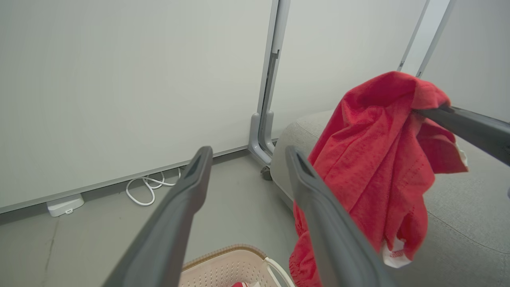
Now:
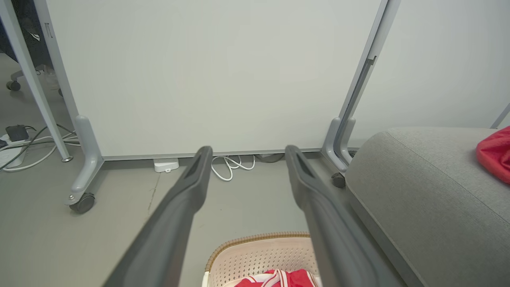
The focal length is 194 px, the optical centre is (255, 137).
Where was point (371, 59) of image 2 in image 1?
[275, 53]
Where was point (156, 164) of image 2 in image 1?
[50, 208]
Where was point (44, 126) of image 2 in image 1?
out of view
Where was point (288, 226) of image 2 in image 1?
[222, 236]
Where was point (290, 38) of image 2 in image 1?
[185, 37]
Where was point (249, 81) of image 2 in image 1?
[148, 90]
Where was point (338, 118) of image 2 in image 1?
[257, 114]
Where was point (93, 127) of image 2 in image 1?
out of view
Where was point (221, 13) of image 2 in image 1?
[90, 13]
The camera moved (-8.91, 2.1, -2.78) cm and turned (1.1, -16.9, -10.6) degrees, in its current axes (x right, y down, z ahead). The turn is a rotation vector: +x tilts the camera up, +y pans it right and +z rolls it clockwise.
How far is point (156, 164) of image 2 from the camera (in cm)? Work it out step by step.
Same point in image 1: (50, 208)
Lens distortion: too large to triangulate
Depth ≈ 77.2 cm
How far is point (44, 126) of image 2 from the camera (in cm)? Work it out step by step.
Same point in image 1: out of view, so can't triangulate
Depth ≈ 89.3 cm
